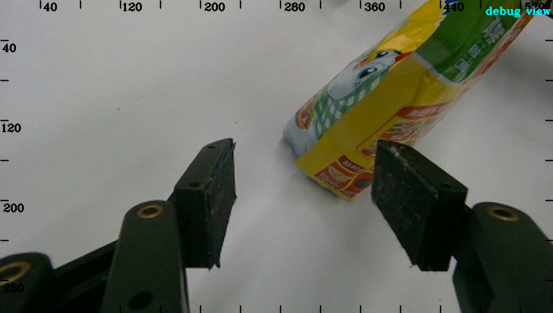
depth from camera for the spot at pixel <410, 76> Approximately 9 centimeters
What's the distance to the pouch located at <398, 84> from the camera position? Approximately 10 centimeters
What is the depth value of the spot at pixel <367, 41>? Approximately 29 centimeters
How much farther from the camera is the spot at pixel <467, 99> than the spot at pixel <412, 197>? Approximately 20 centimeters
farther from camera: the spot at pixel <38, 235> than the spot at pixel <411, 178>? Yes
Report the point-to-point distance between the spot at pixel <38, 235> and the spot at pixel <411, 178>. Approximately 17 centimeters
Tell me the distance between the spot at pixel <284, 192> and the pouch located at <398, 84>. Approximately 11 centimeters
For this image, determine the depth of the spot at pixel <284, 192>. Approximately 19 centimeters
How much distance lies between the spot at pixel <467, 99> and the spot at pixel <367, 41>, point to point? Approximately 12 centimeters
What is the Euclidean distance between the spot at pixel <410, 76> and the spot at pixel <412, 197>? Approximately 4 centimeters
